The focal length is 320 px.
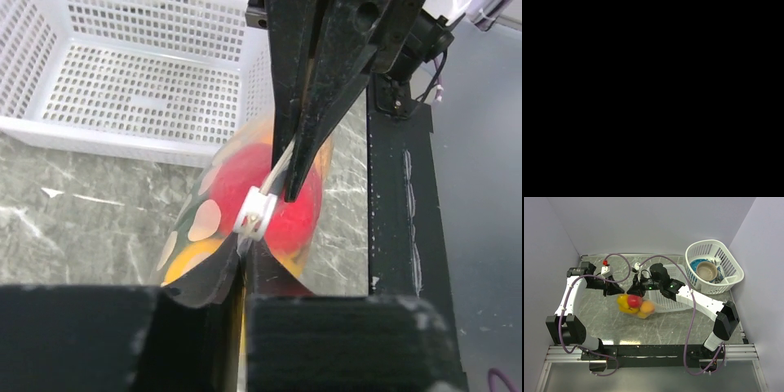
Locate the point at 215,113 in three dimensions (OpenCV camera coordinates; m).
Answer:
(-0.067, -0.128, 0.482)

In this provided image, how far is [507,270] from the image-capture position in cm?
47.8

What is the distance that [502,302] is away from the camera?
1.486ft

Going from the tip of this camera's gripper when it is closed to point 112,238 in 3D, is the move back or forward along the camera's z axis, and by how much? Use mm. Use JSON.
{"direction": "forward", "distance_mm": 229}

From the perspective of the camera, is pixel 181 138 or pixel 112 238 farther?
pixel 181 138

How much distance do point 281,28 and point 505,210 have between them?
58.1cm

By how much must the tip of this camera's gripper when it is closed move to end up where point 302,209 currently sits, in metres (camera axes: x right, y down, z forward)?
(0.033, -0.011, 0.051)

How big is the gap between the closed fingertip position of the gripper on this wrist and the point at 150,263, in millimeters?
265

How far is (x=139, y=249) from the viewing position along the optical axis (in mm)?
381

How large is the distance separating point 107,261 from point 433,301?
424 millimetres

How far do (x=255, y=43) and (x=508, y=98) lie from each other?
1.801 feet

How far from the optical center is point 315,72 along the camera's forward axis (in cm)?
11.7

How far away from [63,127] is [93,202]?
11.0 centimetres

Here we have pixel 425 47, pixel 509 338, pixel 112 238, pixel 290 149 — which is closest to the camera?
pixel 290 149

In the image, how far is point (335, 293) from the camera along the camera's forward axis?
410 millimetres

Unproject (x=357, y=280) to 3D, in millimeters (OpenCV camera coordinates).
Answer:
(130, 110, 425)

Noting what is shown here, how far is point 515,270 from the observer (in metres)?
0.480

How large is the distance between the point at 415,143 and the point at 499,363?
34.0 centimetres

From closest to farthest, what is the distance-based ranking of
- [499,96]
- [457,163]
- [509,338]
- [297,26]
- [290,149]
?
1. [297,26]
2. [290,149]
3. [509,338]
4. [457,163]
5. [499,96]

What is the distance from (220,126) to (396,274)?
12.75 inches

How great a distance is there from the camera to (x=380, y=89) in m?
0.568

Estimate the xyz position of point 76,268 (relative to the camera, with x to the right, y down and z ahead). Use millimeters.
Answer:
(-207, 79, 358)

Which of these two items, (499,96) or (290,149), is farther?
(499,96)

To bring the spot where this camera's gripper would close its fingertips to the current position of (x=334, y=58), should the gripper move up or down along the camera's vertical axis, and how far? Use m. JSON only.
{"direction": "up", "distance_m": 0.067}

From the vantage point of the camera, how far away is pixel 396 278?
0.435 metres

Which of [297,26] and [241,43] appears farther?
[241,43]

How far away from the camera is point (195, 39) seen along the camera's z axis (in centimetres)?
48.2
